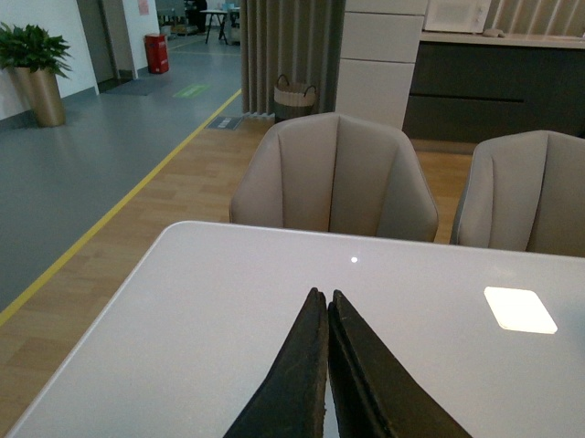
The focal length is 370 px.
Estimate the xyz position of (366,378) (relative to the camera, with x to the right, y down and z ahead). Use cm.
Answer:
(1.4, 2.8, 6.7)

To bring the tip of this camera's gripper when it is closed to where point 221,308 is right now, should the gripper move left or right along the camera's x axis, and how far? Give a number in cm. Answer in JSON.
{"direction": "left", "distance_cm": 12.2}

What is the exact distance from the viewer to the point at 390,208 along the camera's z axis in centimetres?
85.7

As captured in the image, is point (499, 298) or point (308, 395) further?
point (499, 298)

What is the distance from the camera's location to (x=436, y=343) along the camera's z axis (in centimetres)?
53.1

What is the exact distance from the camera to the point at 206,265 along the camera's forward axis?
684mm

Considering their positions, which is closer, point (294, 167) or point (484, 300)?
point (484, 300)

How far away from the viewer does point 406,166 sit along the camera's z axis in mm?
830

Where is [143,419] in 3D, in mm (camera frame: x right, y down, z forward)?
(-174, 230, 426)

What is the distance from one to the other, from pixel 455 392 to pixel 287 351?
48.1cm

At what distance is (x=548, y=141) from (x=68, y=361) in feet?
3.34

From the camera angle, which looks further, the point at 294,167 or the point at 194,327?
the point at 294,167

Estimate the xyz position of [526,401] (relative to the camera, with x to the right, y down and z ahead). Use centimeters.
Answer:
(29.3, 22.2, 45.2)

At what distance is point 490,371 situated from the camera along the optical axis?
0.49 metres

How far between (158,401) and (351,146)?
661 millimetres

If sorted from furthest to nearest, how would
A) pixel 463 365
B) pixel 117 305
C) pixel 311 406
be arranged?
pixel 117 305 > pixel 463 365 > pixel 311 406

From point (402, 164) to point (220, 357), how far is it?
1.904ft

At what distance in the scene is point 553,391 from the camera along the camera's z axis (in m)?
0.46

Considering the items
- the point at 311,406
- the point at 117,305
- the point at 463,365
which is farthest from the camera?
the point at 117,305

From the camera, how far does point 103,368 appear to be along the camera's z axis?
485mm

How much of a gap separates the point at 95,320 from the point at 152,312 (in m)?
0.08

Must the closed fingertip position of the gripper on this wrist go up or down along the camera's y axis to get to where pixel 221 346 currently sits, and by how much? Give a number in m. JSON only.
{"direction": "down", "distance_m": 0.154}

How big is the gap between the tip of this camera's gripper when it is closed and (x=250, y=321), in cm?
48.5

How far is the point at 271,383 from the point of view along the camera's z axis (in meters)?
0.07

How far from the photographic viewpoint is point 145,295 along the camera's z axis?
0.61 metres

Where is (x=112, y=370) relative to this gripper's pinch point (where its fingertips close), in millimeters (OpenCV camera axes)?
(-249, 174, 382)

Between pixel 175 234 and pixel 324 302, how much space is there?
2.377ft
